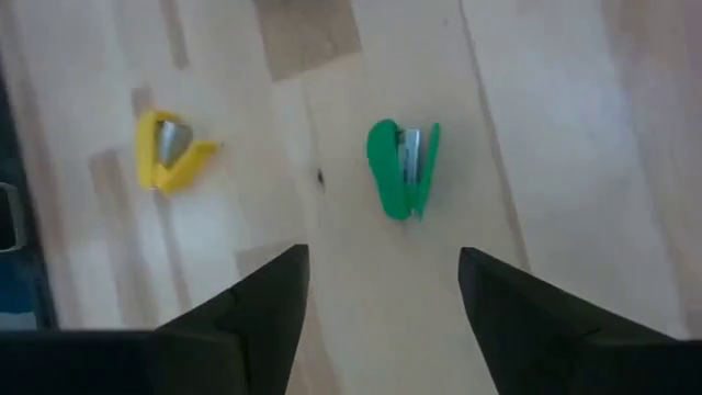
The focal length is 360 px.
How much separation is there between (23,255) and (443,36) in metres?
0.27

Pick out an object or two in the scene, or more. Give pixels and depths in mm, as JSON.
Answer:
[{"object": "small green stapler remover", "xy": [403, 166], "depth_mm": 137}]

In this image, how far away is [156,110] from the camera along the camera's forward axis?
194 mm

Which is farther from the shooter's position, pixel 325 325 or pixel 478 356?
pixel 325 325

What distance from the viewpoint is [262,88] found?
17.3cm

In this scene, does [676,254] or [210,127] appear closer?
[676,254]

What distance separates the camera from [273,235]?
0.572 feet

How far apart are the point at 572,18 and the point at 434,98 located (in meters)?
0.06

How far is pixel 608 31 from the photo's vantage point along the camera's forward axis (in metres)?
0.13

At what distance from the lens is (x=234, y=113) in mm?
179

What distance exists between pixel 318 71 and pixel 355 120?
0.095 ft

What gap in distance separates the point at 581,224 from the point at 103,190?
0.25 m

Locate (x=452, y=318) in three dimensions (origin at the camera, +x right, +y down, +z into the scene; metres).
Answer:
(0.042, 0.050, 0.149)

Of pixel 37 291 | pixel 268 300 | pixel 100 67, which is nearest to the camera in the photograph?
pixel 268 300

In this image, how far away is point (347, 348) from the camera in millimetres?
165

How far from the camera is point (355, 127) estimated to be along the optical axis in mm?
159

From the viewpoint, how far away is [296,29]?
16.5 centimetres

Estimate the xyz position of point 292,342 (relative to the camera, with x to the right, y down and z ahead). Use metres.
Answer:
(-0.015, 0.035, 0.088)
